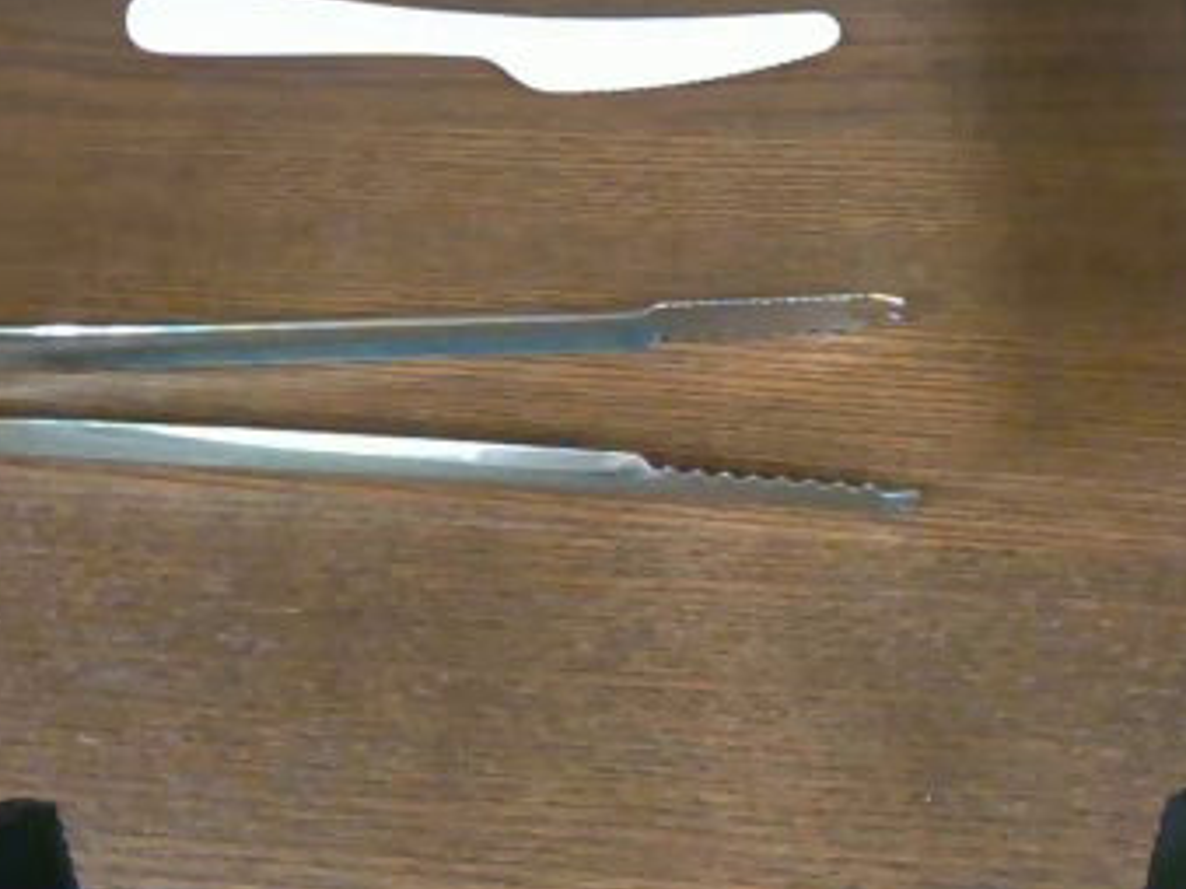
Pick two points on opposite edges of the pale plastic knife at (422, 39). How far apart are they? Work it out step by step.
Actual span ≈ 17.1 cm
Edges: (127, 26), (805, 57)
Span in pixels = sqrt((805 - 127)^2 + (57 - 26)^2) = 679 px
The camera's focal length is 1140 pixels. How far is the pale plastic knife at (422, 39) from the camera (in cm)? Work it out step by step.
Depth = focal length * actual span / span in pixels = 1140 * 17.1 / 679 = 28.7 cm
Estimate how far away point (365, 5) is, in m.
0.28
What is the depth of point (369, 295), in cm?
24.2
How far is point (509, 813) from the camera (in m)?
0.19
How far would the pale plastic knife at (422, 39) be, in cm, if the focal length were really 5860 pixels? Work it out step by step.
Depth = focal length * actual span / span in pixels = 5860 * 17.1 / 679 = 147.6 cm
